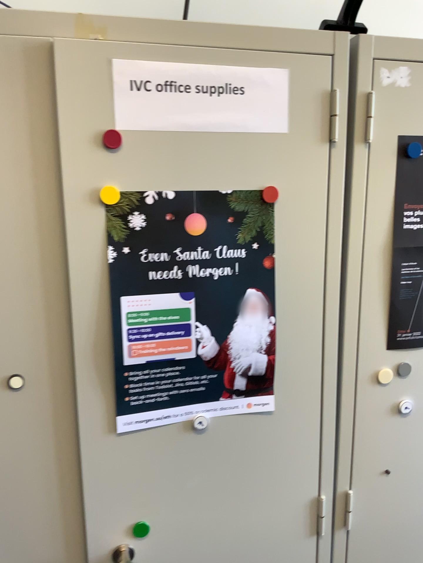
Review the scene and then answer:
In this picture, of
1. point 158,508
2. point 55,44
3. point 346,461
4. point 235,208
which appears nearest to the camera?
point 55,44

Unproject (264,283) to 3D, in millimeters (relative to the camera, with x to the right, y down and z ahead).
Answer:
(99, 15, 862)

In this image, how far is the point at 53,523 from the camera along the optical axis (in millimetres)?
856

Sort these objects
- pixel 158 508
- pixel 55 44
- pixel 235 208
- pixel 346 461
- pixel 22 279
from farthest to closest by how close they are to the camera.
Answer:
pixel 346 461
pixel 158 508
pixel 235 208
pixel 22 279
pixel 55 44

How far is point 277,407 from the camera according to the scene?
0.92 metres

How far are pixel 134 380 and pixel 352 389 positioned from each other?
0.45m

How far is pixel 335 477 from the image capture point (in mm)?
984

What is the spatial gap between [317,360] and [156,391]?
1.05 feet

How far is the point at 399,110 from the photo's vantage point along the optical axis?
876 mm

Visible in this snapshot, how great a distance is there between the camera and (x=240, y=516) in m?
0.94

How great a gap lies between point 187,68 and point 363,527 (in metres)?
1.00

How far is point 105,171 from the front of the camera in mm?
762

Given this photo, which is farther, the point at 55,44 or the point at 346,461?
the point at 346,461

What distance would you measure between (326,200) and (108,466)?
2.06 ft

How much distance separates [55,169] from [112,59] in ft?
0.64

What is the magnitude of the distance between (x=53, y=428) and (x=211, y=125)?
0.59 metres

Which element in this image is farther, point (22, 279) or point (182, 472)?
point (182, 472)

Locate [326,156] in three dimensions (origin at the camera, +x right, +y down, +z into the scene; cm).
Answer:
(21, -22, 86)

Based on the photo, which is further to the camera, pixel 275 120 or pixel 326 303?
pixel 326 303

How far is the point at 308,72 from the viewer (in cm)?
82

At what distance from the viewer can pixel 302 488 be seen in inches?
38.1

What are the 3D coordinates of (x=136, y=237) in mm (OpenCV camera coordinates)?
(-124, -63, 788)

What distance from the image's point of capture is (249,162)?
821 millimetres
